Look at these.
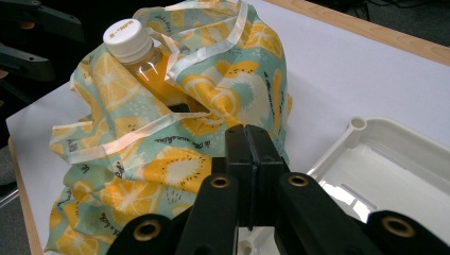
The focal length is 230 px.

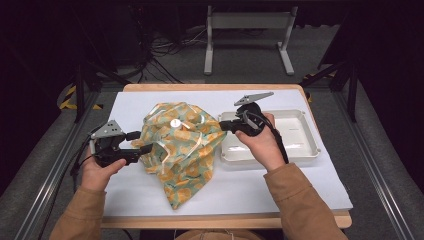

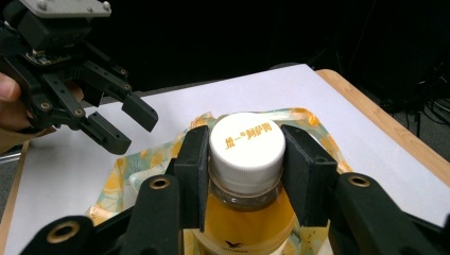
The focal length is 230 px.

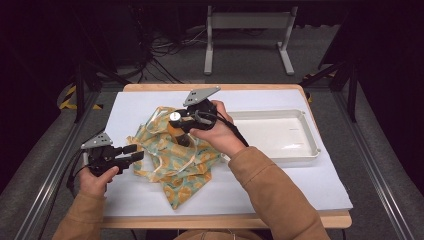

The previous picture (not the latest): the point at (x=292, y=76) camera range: 45.4 cm
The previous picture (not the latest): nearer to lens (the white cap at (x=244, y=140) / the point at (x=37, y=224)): The white cap at (x=244, y=140)
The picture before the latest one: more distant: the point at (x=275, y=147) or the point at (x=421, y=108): The point at (x=421, y=108)
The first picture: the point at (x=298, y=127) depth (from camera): 28.5 cm
